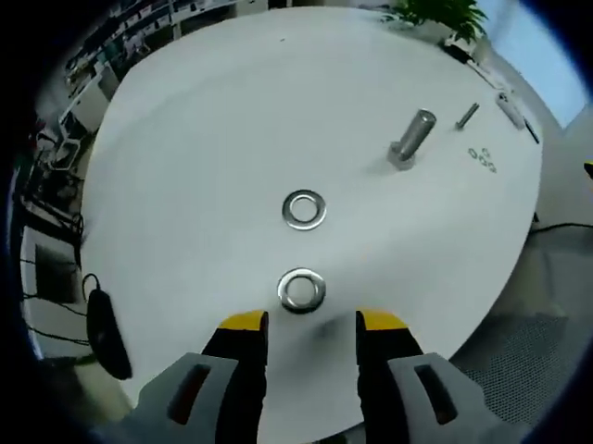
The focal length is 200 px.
what depth is the white bench located at (185,166) at
A: 92.9 cm
B: 53.5 cm
C: 17.7 cm
D: 30.8 cm
C
what depth is the threaded stud located at (411,139) at
A: 9.7 cm
B: 15.0 cm
B
what depth is the spot at (442,282) at
A: 15.0 cm
B: 7.8 cm
A
what depth is the spot at (357,148) at
A: 37.5 cm
B: 18.9 cm
B
what depth is the spot at (402,191) at
A: 17.6 cm
B: 10.2 cm
C: 30.5 cm
A
what depth is the spot at (343,158) at
A: 12.9 cm
B: 26.3 cm
C: 9.0 cm
D: 18.4 cm
D
Quick one: the spot at (325,191) or the spot at (250,279), which is farther out from the camera?
A: the spot at (250,279)
B: the spot at (325,191)
B
How far back from the lens is the spot at (161,238)?
A: 15.3 cm
B: 3.3 cm
C: 33.0 cm
D: 7.1 cm
A
